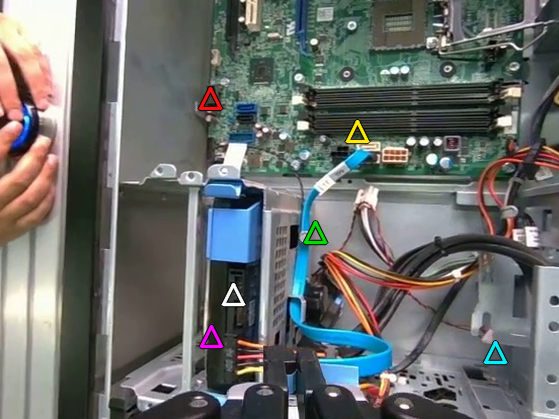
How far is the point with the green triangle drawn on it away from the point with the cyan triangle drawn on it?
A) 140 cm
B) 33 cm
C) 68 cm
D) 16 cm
D)

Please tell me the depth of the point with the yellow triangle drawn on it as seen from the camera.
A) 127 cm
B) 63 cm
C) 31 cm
C)

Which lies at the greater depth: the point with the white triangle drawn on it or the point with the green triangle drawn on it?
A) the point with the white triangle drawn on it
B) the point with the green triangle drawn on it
B)

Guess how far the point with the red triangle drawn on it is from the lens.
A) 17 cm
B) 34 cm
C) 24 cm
B)

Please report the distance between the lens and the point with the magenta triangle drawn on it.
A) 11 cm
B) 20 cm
B)

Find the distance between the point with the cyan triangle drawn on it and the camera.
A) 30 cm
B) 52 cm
A)

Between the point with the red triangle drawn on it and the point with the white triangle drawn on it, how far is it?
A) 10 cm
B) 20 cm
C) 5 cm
B)

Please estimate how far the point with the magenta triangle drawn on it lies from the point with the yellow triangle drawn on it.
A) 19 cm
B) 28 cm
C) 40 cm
A)

